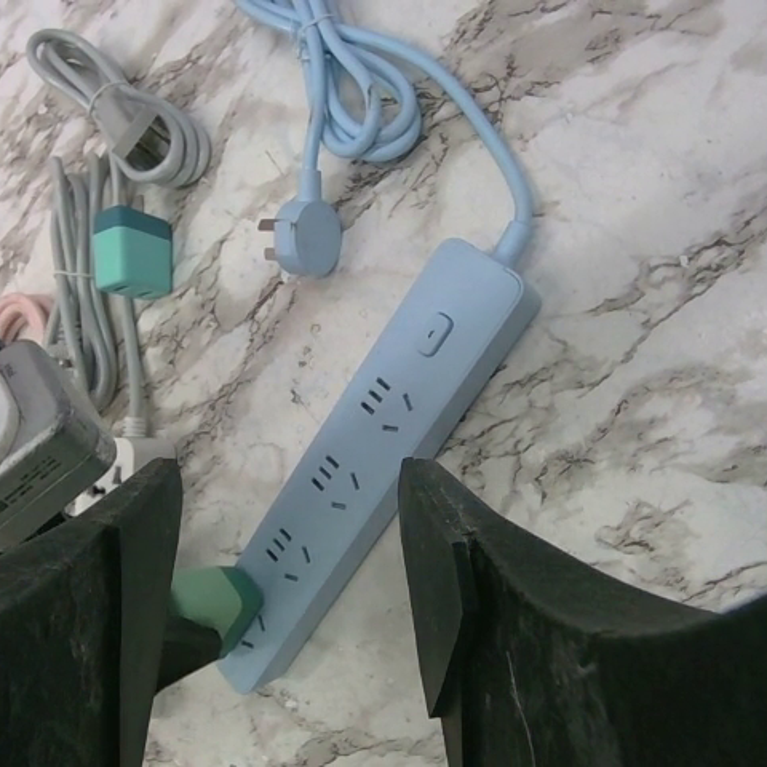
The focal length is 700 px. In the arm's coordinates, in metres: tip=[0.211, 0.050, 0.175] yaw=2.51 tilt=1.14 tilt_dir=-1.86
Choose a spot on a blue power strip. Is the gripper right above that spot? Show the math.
Blue power strip: at (465, 312)
Going straight down, the gripper lands at: (540, 480)
Error right in the picture ≈ -0.017 m
Error up in the picture ≈ 0.067 m
Picture right, in the arm's axes = (cos(yaw), sin(yaw)) = (cos(2.51), sin(2.51)) = (-0.807, 0.590)
Picture up, in the arm's axes = (-sin(yaw), cos(yaw)) = (-0.590, -0.807)
Move = error right × picture right + error up × picture up = -0.017 × (-0.807, 0.590) + 0.067 × (-0.590, -0.807) = (-0.026, -0.064) m
Target = tip + move = (0.211, 0.050) + (-0.026, -0.064) = (0.185, -0.014) m
Distance to move = √((-0.026)² + (-0.064)²) = 0.069 m
Lined up (within 0.02 m)? 0.069 ≥ 0.02, so no
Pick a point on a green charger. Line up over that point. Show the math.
Green charger: at (131, 235)
Going straight down, the gripper lands at: (540, 480)
Error right in the picture ≈ -0.212 m
Error up in the picture ≈ 0.140 m
Picture right, in the arm's axes = (cos(yaw), sin(yaw)) = (cos(2.51), sin(2.51)) = (-0.807, 0.590)
Picture up, in the arm's axes = (-sin(yaw), cos(yaw)) = (-0.590, -0.807)
Move = error right × picture right + error up × picture up = -0.212 × (-0.807, 0.590) + 0.140 × (-0.590, -0.807) = (0.088, -0.238) m
Target = tip + move = (0.211, 0.050) + (0.088, -0.238) = (0.299, -0.188) m
Distance to move = √(0.088² + (-0.238)²) = 0.254 m
Lined up before moving (within 0.02 m)? 0.254 ≥ 0.02, so no
